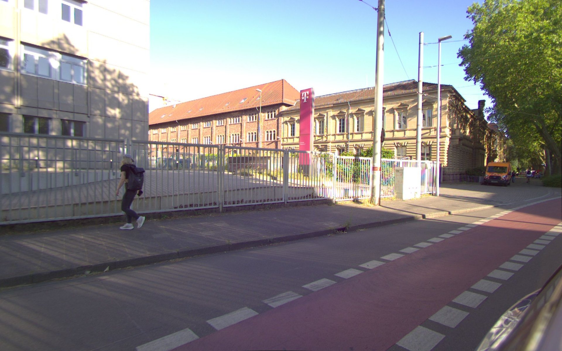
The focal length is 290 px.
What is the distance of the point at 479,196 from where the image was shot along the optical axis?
54.3ft

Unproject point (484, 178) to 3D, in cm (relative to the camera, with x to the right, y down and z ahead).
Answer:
(2257, 71, 3169)

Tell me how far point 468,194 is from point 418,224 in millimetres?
11287

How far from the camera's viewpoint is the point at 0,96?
20.9 metres

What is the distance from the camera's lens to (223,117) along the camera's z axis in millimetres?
58270

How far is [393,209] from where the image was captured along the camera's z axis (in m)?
10.5

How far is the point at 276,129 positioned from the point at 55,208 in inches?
1694

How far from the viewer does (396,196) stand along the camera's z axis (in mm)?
14037

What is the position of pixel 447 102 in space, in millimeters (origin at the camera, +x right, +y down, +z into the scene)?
(18720, -7302, 31834)

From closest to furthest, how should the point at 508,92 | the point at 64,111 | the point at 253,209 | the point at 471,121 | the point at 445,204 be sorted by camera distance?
1. the point at 253,209
2. the point at 445,204
3. the point at 64,111
4. the point at 508,92
5. the point at 471,121

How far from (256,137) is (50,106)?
31999 mm

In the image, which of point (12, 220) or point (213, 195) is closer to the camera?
point (12, 220)

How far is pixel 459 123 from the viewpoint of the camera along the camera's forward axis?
1386 inches

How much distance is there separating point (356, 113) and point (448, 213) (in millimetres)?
30018

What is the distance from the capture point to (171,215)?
25.5 feet

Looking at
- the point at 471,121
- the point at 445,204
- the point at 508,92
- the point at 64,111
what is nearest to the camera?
the point at 445,204

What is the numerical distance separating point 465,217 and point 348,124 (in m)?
31.2

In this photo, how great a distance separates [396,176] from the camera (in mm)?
14244

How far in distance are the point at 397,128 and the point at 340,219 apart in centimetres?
3047

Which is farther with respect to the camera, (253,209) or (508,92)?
(508,92)

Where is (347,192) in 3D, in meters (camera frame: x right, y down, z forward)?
(3.15, 0.89, 12.96)

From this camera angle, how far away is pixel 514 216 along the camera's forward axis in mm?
10033

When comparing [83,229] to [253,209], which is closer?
[83,229]
